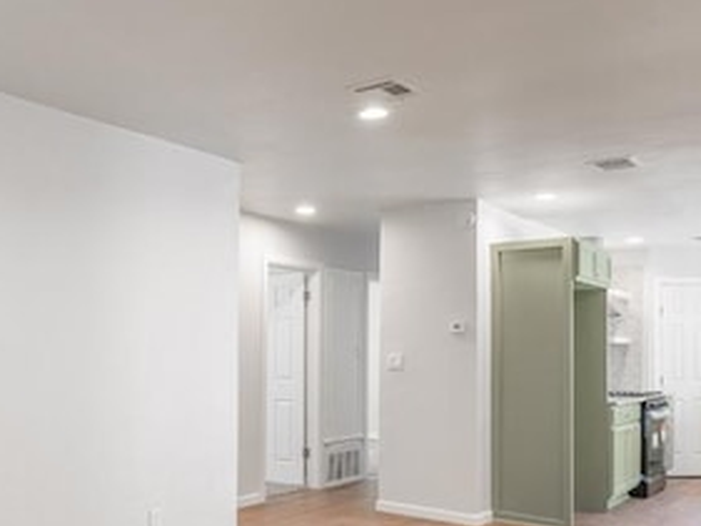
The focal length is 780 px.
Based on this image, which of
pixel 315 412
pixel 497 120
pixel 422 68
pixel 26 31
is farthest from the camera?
pixel 315 412

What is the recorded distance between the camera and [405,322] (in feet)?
21.6

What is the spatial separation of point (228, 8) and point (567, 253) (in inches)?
161

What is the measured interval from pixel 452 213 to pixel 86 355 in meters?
3.48

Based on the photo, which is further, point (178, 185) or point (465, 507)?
point (465, 507)

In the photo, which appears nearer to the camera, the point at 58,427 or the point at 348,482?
the point at 58,427

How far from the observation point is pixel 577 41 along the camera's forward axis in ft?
10.7

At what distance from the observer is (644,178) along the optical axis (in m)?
5.74

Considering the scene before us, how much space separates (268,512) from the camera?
6.39m

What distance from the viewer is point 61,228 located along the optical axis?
387cm

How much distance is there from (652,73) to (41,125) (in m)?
2.83

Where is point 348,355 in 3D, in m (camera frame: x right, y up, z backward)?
(-0.07, -0.96, -7.99)

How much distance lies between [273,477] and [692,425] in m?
4.80

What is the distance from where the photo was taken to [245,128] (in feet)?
14.1

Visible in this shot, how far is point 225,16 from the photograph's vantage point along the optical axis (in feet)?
9.48

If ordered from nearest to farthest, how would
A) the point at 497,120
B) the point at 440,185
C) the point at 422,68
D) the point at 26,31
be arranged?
1. the point at 26,31
2. the point at 422,68
3. the point at 497,120
4. the point at 440,185

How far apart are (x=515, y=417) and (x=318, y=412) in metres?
1.98

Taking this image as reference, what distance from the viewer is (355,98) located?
12.7 ft

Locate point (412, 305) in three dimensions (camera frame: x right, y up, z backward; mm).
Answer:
(471, -365, -6551)

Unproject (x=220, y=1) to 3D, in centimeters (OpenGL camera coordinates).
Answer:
(-47, 92, -276)

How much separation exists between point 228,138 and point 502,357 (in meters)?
3.13

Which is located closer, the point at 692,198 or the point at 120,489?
the point at 120,489

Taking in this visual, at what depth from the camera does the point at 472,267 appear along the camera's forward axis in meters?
6.34
